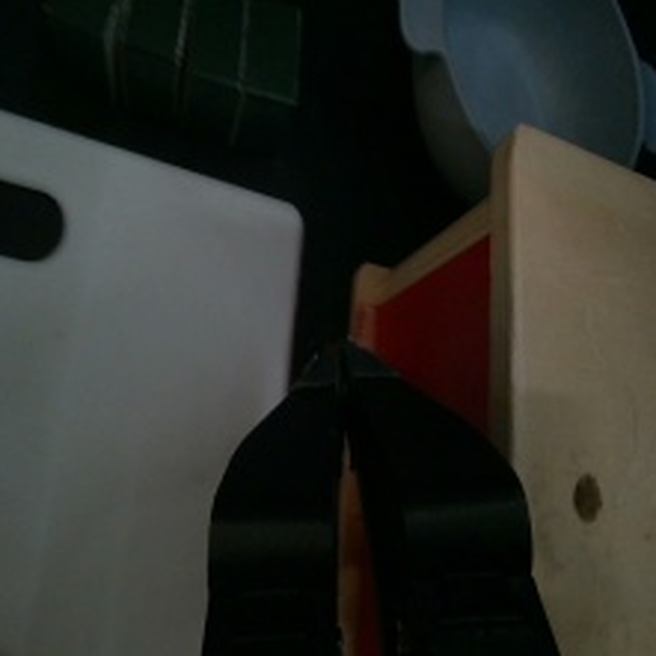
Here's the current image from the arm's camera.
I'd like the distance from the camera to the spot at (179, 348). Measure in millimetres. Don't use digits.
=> two hundred ten millimetres
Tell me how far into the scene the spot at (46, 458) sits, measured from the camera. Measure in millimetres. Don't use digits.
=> one hundred eighty-three millimetres
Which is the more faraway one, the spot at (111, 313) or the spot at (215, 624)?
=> the spot at (111, 313)
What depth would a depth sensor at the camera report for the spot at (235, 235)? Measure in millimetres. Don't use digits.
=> two hundred twenty-eight millimetres
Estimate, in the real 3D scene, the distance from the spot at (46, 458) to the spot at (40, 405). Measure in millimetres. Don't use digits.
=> seventeen millimetres
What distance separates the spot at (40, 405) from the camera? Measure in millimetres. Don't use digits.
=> one hundred eighty-six millimetres
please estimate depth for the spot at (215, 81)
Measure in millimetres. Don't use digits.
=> two hundred three millimetres
